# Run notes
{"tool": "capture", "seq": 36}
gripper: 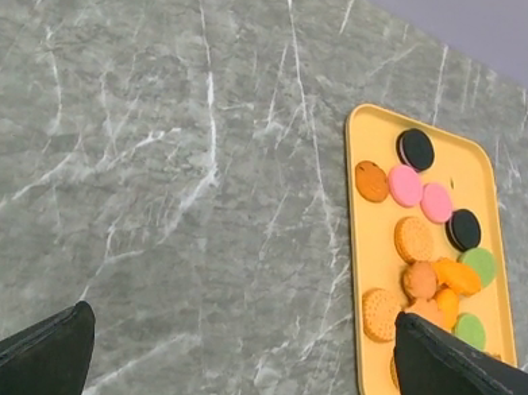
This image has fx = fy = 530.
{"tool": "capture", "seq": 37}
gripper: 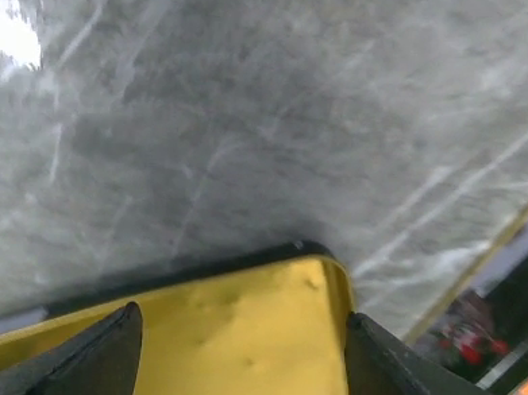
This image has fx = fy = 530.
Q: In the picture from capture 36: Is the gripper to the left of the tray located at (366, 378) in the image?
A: Yes
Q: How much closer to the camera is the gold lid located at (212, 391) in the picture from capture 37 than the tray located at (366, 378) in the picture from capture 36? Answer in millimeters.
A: 222mm
